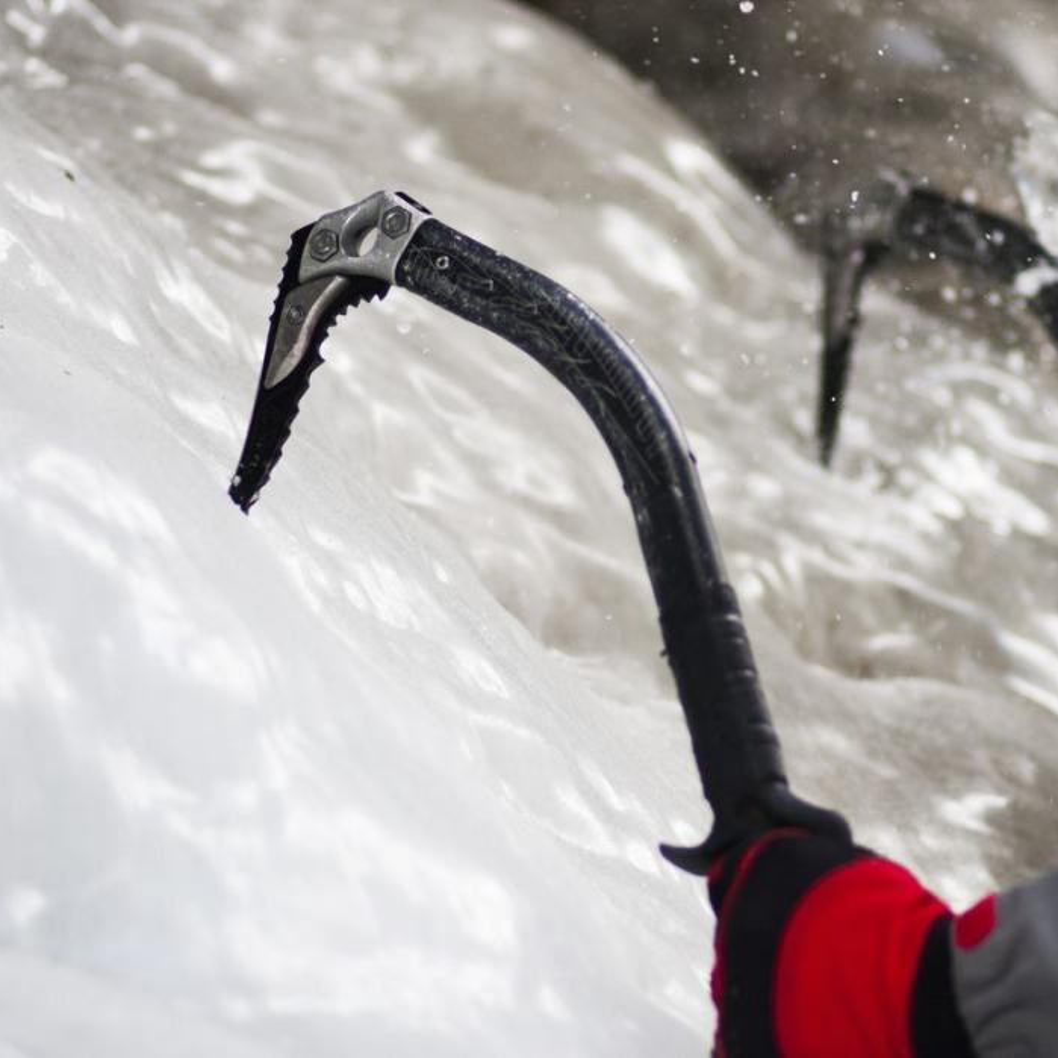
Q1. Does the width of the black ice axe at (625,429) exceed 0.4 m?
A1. No.

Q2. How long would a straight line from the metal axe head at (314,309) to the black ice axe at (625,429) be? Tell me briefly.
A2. My estimate is 0.178 m.

